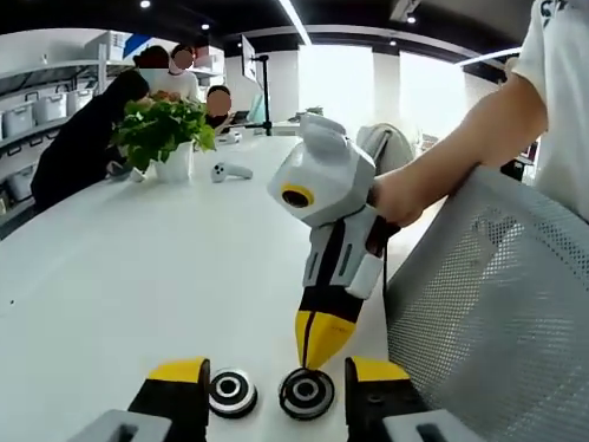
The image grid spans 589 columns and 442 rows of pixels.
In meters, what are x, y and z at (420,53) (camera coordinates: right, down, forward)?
(2.945, -3.979, 4.308)

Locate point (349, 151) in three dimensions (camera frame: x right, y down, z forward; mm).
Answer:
(44, -56, 192)

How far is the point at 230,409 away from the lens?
0.461 ft

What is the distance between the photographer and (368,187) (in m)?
0.194

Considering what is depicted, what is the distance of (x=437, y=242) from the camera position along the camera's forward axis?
0.800 ft

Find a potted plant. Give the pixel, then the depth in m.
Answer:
(158,135), 0.653 m

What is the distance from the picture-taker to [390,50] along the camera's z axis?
443.9cm

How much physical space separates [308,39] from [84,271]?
5.704m

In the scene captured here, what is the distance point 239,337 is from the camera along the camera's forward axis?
226 mm

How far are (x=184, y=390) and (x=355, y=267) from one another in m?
0.137

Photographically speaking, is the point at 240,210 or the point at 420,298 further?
the point at 240,210

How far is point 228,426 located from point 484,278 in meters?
0.247

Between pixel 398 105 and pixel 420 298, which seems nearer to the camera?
pixel 420 298

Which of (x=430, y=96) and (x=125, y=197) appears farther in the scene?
(x=430, y=96)

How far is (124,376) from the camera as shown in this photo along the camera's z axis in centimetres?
16.3

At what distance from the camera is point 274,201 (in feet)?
1.861

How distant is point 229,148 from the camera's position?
1.368 m

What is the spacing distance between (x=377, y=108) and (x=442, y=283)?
5649 millimetres
